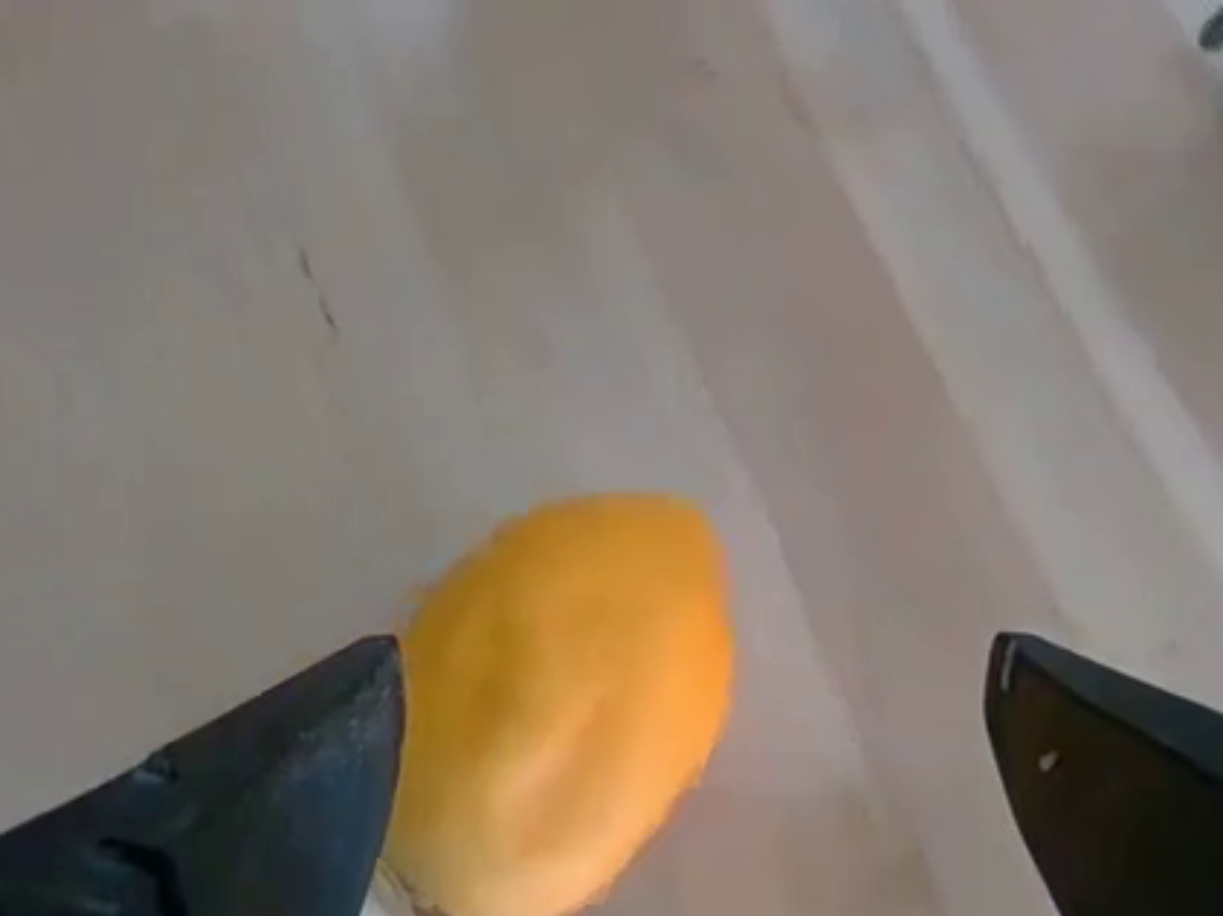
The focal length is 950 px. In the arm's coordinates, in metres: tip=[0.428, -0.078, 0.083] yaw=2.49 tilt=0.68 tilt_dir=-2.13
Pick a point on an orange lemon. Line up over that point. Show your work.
Orange lemon: pixel (560, 705)
Where the gripper would land: (692, 716)
Offset right in the image ≈ -0.019 m
Offset up in the image ≈ 0.000 m
Image right, in the arm's axes = (cos(yaw), sin(yaw)) = (cos(2.49), sin(2.49)) = (-0.795, 0.606)
Image up, in the arm's axes = (-sin(yaw), cos(yaw)) = (-0.606, -0.795)
Move = offset right × image right + offset up × image up = -0.019 × (-0.795, 0.606) + 0.000 × (-0.606, -0.795) = (0.015, -0.012) m
Target = tip + move = (0.428, -0.078) + (0.015, -0.012) = (0.443, -0.090) m
Distance to move = √(0.015² + (-0.012)²) = 0.019 m
Lined up before the move (within 0.02 m)? 0.019 < 0.02, so yes
